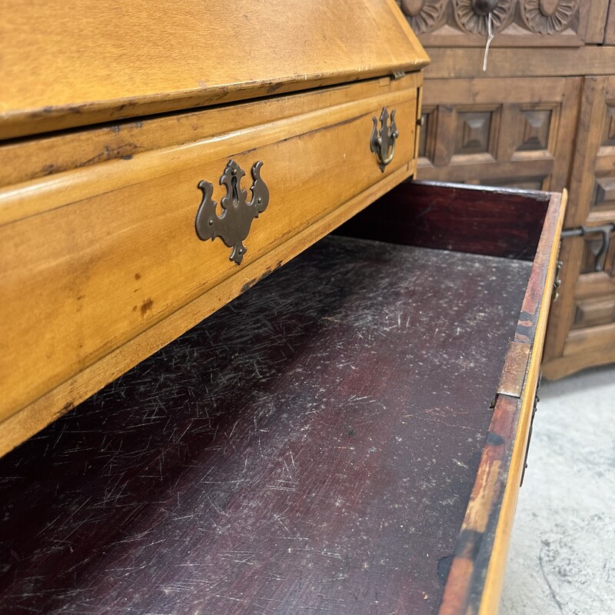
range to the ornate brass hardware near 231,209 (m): 0.724
